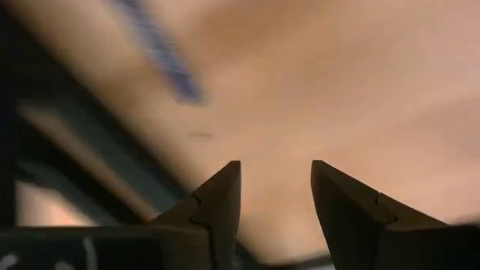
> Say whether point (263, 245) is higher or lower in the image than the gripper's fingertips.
Lower.
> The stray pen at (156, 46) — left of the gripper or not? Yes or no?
Yes.
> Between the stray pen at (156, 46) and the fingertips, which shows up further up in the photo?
The stray pen at (156, 46).
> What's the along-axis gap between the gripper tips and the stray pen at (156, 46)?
2.9 centimetres.
